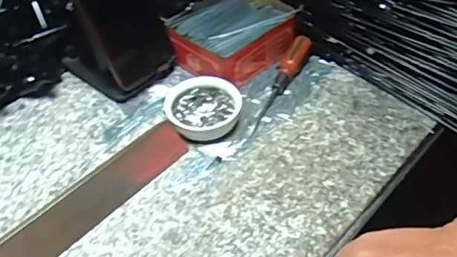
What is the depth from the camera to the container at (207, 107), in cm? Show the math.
Edge pixels: (163, 105), (242, 105)
Real size across the line of sight ≈ 7.9 cm
Apparent size = 242 − 163 = 79 px
Focal length ≈ 480 px
Distance from the camera = focal length × real size ÷ apparent size = 480 × 7.9 ÷ 79 = 48.0 cm
